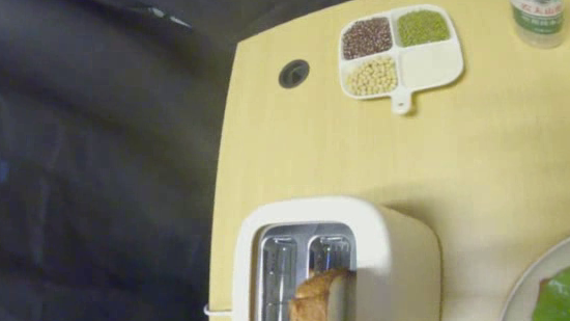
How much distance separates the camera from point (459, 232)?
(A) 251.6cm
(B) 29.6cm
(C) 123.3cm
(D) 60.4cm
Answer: B
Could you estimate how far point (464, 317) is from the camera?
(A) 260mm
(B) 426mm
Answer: A
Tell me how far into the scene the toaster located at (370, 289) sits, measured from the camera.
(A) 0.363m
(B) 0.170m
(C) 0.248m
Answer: B
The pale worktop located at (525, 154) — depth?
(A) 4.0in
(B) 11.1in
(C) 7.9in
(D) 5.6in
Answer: B
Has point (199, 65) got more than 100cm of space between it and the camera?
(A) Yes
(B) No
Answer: B
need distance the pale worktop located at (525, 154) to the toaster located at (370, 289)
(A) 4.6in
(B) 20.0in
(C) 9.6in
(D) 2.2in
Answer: C
